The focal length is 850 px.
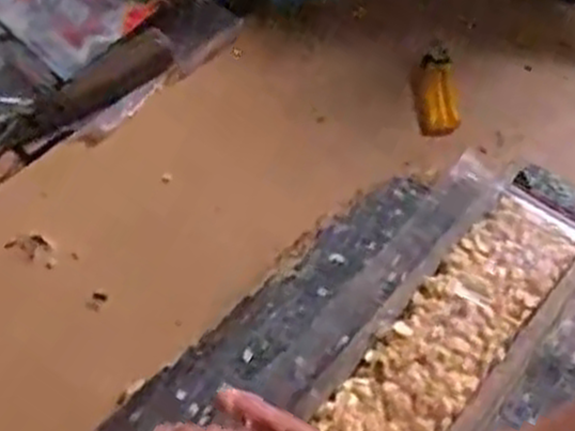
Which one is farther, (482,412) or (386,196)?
(386,196)

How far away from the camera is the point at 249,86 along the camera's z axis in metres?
0.707

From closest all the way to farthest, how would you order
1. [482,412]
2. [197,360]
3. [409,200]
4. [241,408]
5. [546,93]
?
[241,408] < [482,412] < [197,360] < [409,200] < [546,93]

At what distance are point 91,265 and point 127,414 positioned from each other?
4.92 inches

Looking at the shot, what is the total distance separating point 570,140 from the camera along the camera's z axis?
2.270ft

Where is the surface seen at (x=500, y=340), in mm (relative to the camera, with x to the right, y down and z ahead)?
(130, 76, 519)

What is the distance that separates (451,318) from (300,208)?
160 millimetres

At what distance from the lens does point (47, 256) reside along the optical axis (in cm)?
60.6

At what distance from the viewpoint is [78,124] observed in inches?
26.57

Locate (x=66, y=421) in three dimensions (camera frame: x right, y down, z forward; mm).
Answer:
(-135, 126, 533)

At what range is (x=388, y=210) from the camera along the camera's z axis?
619mm

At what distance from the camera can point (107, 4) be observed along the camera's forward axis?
2.348 feet

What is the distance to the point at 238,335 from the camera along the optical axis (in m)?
0.555

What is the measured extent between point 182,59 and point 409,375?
34.5 centimetres

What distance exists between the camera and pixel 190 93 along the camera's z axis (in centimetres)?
69.8

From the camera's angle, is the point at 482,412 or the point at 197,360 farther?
the point at 197,360

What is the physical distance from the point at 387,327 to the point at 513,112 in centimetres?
26.7

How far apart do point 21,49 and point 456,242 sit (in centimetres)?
37.7

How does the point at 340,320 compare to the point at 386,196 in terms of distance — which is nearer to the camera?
the point at 340,320

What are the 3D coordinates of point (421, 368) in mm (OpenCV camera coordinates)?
(79, 90, 505)

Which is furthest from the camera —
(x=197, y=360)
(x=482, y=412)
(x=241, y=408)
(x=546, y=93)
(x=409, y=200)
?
(x=546, y=93)

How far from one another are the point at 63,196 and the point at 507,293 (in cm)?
32.9

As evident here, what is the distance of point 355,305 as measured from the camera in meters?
0.575
